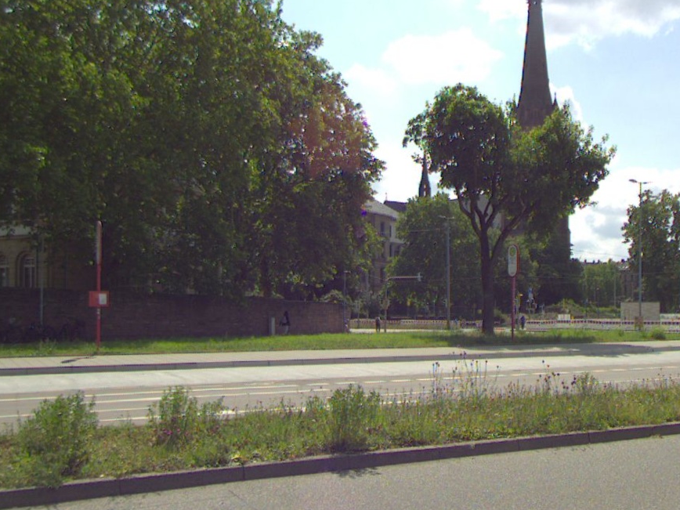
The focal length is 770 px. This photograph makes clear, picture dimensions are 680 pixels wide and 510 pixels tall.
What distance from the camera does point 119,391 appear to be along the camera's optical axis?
537 inches

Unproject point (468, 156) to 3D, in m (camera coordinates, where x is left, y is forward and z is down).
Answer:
(-5.59, 33.71, -4.11)

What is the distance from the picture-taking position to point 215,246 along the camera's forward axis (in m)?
38.0

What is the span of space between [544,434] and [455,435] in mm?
1033

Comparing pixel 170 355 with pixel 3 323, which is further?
pixel 3 323

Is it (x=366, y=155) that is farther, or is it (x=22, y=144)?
(x=366, y=155)

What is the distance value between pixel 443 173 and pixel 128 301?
54.1ft

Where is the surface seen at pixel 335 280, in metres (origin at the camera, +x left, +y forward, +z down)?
(0.36, 72.43, 2.35)

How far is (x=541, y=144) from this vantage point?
32710 millimetres

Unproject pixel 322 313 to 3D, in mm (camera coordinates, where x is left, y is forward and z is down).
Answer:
(1277, 56050, 4130)

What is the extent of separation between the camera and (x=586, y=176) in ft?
109

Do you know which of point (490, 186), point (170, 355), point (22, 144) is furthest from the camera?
point (490, 186)

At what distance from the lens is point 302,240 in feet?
144

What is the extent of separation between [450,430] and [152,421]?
2958 mm

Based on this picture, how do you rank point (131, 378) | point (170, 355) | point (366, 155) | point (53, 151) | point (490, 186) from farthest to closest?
point (366, 155) > point (490, 186) > point (53, 151) > point (170, 355) > point (131, 378)

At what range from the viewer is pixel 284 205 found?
4309cm

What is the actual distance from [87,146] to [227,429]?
26313 mm

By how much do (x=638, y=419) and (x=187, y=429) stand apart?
16.6 ft

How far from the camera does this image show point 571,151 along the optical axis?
3392 cm

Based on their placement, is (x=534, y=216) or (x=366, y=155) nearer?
(x=534, y=216)

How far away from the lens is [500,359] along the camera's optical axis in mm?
21899

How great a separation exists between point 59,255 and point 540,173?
2696 cm

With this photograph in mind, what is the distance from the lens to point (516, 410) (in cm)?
823
